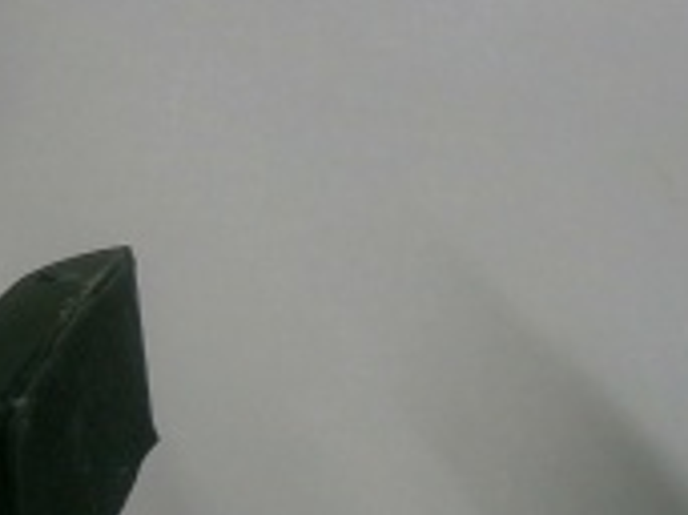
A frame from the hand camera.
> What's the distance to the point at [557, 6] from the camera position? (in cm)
approx. 19.3cm
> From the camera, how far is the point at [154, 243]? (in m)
approx. 0.190m
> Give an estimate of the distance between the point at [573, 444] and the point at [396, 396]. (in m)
approx. 0.032m
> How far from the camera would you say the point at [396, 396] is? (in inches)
approx. 6.0in
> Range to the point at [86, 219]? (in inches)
approx. 7.9in
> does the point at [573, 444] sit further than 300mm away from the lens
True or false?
false
